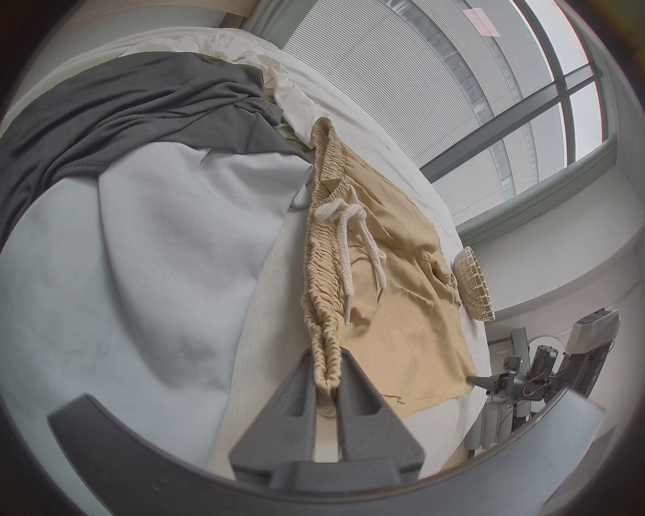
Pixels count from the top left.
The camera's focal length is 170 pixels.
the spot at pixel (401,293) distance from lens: 22.0 cm.
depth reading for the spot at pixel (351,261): 14.5 cm.
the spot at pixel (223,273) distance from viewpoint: 9.6 cm.
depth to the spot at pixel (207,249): 8.9 cm.
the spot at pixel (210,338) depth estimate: 7.6 cm.
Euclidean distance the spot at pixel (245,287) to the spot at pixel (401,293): 19.4 cm.
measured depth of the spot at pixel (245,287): 11.0 cm.
